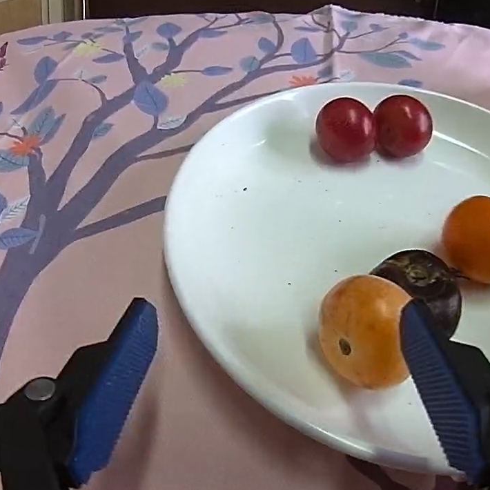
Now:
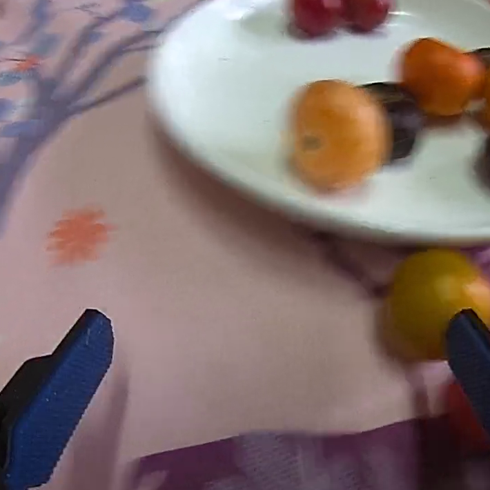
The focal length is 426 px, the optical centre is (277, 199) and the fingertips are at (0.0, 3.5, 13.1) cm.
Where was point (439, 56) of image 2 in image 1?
[488, 222]
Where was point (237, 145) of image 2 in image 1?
[258, 318]
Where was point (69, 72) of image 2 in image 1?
[71, 170]
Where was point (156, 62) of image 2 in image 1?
[169, 191]
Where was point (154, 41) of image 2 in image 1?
[166, 146]
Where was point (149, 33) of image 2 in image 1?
[161, 132]
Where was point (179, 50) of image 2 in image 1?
[194, 174]
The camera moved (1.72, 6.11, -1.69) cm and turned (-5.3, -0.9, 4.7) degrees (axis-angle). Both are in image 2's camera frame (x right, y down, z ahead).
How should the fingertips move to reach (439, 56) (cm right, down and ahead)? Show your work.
Same point in image 1: (488, 222)
Lens distortion: too large to triangulate
Depth by eye ≈ 19.2 cm
Right of the camera ≈ 8.1 cm
Down from the camera ≈ -7.1 cm
Offset = (right, down, depth) - fingertips = (8.1, -7.1, 19.2) - (0.0, 3.5, 13.1) = (8.1, -10.6, 6.1) cm
Between the fingers? no
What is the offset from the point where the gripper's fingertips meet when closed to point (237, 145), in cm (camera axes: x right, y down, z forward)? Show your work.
Same point in image 1: (258, 318)
Lens distortion: small
Without the rotation = (258, 318) rotated by (5.3, 0.9, -4.7) degrees = (273, 277)
Disparity in y = 277 - 145 = 132 px
Pixels from centre = 277 - 199 = 78 px
Depth = (focal length * move down - pixels from centre * move ahead) / disparity = (426 * 6.11 - 78 * (-1.69)) / 132 = (2602.86 - (-131.82)) / 132 = 2734.68 / 132 = 20.7 cm
Right of the camera = (x - centre x) * depth / focal length = (237 - 277) * 20.7 / 426 = -1.9 cm
Down from the camera = (y - centre y) * depth / focal length = (145 - 199) * 20.7 / 426 = -2.6 cm
Offset = (right, down, depth) - fingertips = (-1.9, -2.6, 20.7) - (0.0, 3.5, 13.1) = (-1.9, -6.1, 7.6) cm
Between the fingers? no
